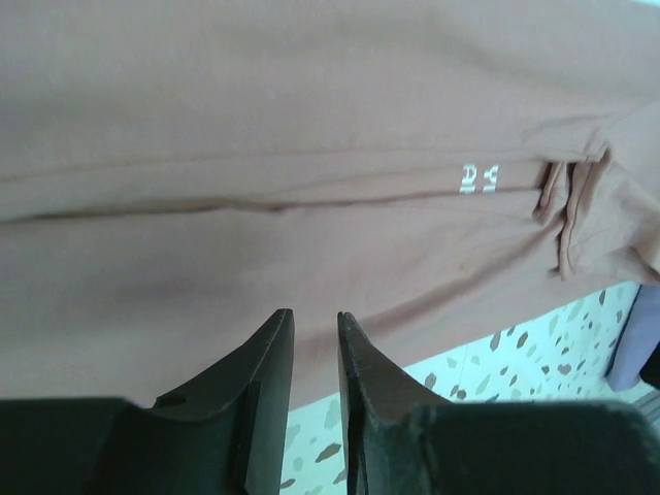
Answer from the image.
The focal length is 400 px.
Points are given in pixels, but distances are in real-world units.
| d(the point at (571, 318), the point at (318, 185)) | 31.7 cm. |
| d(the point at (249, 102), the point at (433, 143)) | 10.8 cm. |
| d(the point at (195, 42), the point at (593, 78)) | 27.5 cm. |
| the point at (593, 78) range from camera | 28.3 cm. |
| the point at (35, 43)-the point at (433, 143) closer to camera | The point at (35, 43). |
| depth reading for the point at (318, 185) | 19.6 cm. |
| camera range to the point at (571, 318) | 38.4 cm. |
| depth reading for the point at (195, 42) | 15.1 cm. |
